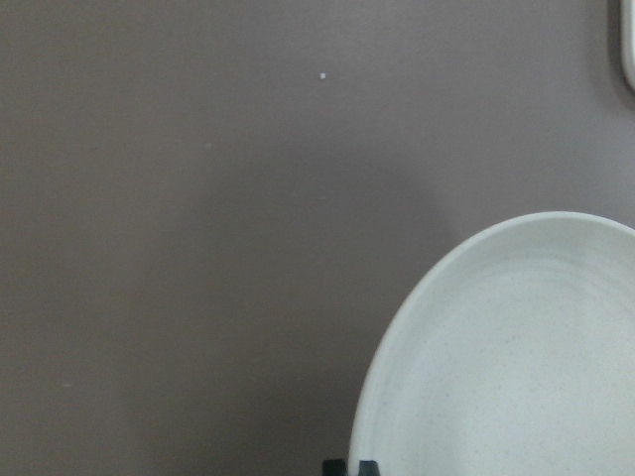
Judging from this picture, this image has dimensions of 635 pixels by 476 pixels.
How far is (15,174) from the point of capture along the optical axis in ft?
0.619

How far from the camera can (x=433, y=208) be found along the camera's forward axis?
0.884 feet

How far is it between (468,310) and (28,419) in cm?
18.5

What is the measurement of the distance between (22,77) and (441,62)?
219 mm

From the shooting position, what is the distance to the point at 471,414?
19.2 centimetres

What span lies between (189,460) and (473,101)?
254 mm

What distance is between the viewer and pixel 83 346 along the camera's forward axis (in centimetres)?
19.4

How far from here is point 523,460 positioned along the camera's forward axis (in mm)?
197

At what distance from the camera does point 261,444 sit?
22.1 centimetres

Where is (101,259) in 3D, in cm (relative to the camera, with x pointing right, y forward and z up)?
(-9.3, 19.9, -0.8)

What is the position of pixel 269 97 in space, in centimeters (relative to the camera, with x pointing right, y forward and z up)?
(-2.5, 23.4, 7.3)

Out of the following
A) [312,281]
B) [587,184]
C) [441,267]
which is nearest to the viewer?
[441,267]

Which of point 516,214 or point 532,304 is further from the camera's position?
point 516,214

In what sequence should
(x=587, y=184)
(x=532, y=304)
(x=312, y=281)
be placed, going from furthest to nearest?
(x=587, y=184) → (x=312, y=281) → (x=532, y=304)

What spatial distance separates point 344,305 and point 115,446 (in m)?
0.123

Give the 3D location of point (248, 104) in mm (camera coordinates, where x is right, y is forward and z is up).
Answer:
(-35, 230, 68)

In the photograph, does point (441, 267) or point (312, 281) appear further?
point (312, 281)

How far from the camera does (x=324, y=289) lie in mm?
239

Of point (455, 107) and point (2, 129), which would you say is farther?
point (455, 107)

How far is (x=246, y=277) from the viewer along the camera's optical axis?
0.733 feet

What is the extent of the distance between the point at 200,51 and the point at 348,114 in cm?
8.2

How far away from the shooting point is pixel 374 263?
9.91 inches

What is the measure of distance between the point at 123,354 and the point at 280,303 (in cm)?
7.4
